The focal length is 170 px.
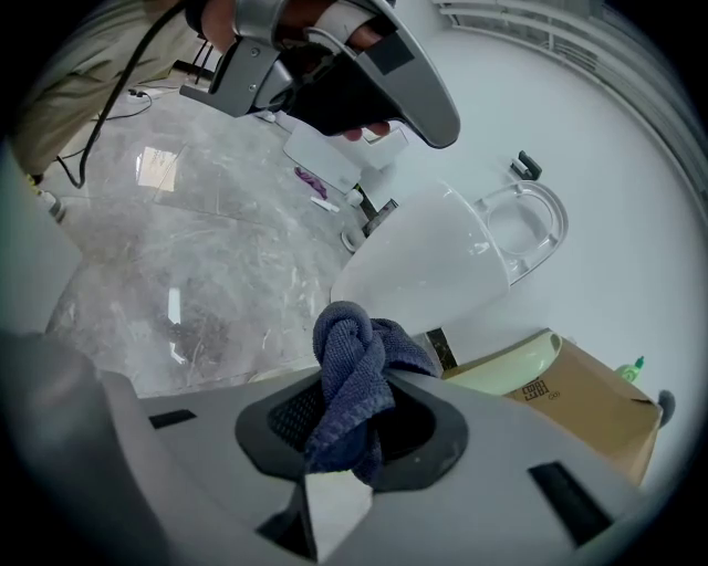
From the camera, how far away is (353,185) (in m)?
1.244

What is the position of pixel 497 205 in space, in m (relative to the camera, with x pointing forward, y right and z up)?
(0.559, 0.613, 0.337)

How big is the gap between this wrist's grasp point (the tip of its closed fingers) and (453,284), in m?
0.255

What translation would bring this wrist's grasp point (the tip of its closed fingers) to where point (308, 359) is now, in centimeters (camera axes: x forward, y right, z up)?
(26.5, -10.4, -12.9)

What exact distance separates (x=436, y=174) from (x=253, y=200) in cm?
114.7

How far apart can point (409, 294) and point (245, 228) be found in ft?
1.559

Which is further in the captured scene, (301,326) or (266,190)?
(266,190)

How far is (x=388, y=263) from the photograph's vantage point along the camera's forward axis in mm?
355

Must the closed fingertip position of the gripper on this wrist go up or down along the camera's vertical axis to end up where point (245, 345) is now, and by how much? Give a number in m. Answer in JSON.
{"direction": "down", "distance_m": 0.070}

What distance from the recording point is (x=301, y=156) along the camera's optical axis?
0.926 meters

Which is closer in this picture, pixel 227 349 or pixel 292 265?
pixel 227 349

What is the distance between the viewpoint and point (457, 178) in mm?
907

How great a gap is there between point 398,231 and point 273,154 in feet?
3.189

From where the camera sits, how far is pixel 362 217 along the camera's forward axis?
1269 millimetres

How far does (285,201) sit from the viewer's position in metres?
0.639

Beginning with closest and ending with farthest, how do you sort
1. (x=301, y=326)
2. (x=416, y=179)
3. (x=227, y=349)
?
(x=227, y=349) < (x=301, y=326) < (x=416, y=179)

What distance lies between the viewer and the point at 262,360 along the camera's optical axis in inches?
11.69

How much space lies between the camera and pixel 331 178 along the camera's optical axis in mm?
1122

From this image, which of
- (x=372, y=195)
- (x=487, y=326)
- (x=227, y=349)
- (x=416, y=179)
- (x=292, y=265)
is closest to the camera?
(x=227, y=349)

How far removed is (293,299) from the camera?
43.5cm

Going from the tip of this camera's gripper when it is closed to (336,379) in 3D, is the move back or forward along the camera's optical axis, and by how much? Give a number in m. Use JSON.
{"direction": "back", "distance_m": 0.033}

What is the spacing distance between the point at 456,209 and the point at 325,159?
3.606ft

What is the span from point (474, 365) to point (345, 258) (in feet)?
2.969

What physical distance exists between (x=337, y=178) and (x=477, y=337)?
142.7 centimetres

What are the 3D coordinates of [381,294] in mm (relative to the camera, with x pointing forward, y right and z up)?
(384, 60, -26)

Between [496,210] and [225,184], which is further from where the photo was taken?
[496,210]

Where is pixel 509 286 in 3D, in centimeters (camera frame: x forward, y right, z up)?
(25.4, 29.4, -0.7)
